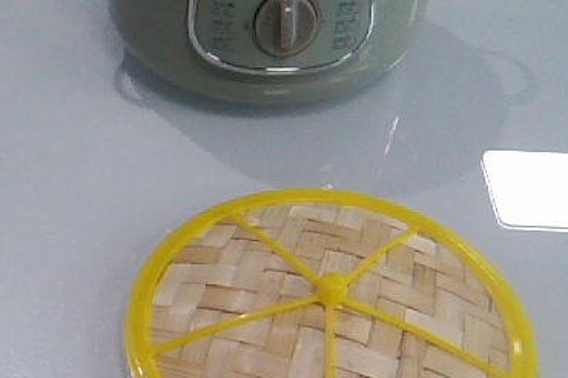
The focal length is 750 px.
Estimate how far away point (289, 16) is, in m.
0.474
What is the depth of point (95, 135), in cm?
54.1
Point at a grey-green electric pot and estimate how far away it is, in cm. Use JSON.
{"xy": [254, 25], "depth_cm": 48.0}
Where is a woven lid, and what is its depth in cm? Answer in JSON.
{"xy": [301, 320], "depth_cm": 38.8}
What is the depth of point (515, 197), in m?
0.505
